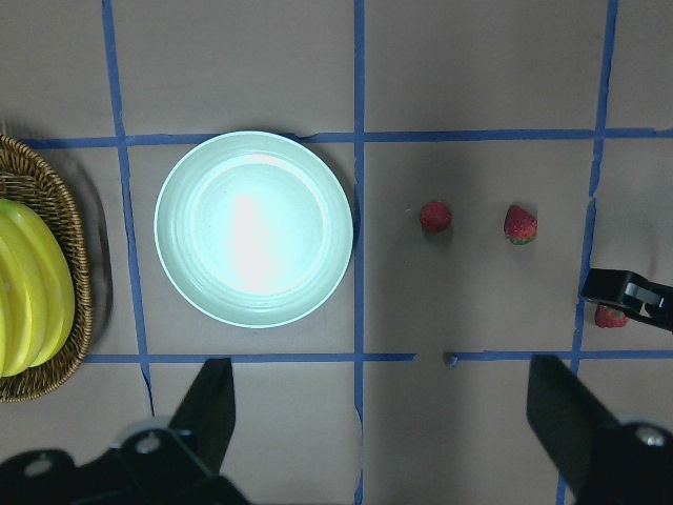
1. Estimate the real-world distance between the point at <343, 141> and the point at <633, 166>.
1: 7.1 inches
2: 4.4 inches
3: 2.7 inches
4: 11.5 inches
4: 11.5 inches
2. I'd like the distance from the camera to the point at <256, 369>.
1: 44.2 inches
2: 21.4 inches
2: 21.4 inches
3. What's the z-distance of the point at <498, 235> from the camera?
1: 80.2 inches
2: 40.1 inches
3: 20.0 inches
3: 20.0 inches
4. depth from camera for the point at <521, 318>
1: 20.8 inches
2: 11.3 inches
1: 20.8 inches
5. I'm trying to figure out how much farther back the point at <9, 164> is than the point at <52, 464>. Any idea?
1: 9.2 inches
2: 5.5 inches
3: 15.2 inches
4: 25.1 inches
3: 15.2 inches
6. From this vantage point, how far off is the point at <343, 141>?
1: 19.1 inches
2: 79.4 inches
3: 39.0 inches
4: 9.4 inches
1: 19.1 inches
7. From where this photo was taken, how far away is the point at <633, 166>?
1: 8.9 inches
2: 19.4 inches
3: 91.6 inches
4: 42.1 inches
2: 19.4 inches
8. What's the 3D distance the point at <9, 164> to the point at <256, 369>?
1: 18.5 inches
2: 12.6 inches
2: 12.6 inches
